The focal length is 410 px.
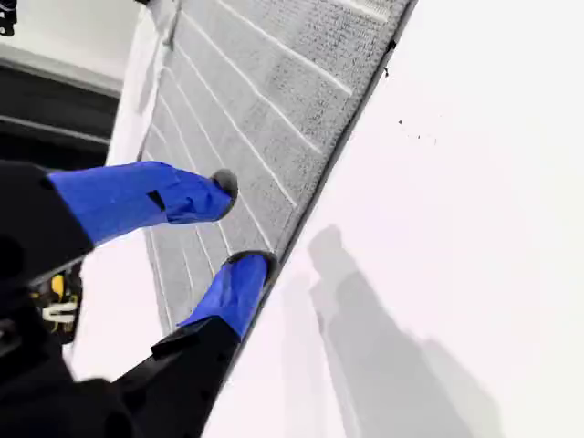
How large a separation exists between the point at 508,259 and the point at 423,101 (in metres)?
0.06

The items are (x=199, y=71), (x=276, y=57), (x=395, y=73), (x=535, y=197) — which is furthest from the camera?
(x=199, y=71)

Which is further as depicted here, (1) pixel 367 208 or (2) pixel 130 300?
(2) pixel 130 300

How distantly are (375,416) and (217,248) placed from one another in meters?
0.14

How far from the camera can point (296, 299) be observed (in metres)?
0.17

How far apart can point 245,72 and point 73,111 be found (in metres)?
1.87

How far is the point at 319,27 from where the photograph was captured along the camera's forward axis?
18.5 cm

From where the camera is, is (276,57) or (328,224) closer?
(328,224)

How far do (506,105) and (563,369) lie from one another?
0.209 ft

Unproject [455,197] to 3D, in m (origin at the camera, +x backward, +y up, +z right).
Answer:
(-0.112, 0.006, 0.044)

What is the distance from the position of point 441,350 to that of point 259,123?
0.15 m

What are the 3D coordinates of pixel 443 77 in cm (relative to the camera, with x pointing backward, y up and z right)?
(-12.4, 4.2, 4.5)

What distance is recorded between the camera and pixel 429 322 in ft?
0.37

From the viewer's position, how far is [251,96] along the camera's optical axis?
0.789 feet

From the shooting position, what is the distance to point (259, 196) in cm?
20.9

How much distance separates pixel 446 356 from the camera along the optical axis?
0.360ft

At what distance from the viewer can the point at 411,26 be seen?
13.8cm

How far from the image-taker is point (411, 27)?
0.14 meters

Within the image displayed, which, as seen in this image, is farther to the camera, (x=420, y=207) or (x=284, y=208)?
(x=284, y=208)

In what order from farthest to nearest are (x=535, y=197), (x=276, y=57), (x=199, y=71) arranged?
(x=199, y=71) → (x=276, y=57) → (x=535, y=197)

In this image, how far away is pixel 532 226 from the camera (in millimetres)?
95

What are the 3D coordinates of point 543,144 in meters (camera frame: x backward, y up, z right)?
(-0.097, 0.017, 0.059)

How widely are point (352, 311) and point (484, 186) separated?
0.06m
